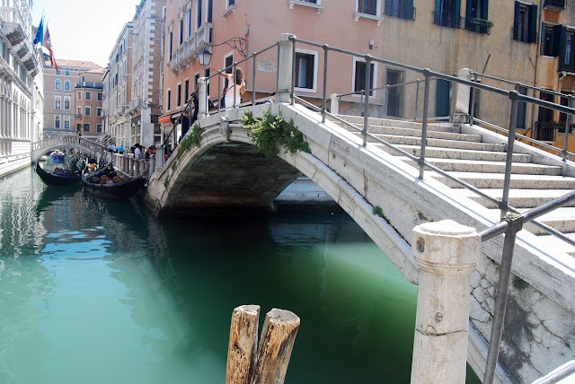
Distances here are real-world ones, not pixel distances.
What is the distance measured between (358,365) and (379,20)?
9.89 m

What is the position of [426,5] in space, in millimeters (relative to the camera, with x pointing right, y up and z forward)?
(3475, 4667, 12578)

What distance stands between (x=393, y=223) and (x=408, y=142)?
1498 mm

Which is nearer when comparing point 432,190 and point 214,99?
point 432,190

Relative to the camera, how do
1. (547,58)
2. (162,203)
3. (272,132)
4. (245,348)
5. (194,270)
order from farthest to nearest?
(547,58) > (162,203) > (194,270) > (272,132) > (245,348)

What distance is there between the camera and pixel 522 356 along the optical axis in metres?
2.50

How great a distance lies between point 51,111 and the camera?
56125mm

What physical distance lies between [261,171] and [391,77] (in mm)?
4692

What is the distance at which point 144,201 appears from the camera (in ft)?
42.0

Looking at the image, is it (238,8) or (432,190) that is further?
(238,8)

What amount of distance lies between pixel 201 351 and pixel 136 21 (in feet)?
86.1

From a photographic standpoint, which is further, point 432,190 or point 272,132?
point 272,132

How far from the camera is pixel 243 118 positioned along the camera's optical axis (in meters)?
6.38

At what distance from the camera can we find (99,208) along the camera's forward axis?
12.5 metres

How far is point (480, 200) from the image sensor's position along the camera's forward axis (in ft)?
11.6

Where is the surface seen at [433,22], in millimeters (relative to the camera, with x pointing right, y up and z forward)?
(3678, 4266, 12656)

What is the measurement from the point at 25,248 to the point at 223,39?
687cm

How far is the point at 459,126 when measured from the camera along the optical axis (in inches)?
243

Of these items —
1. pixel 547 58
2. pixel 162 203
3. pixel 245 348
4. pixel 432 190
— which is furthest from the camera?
pixel 547 58

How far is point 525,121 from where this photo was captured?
1379 centimetres

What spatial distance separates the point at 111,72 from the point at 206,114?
34548 millimetres

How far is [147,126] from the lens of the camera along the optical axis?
2309 centimetres

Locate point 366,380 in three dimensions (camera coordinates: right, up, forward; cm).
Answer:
(60, -145, 386)
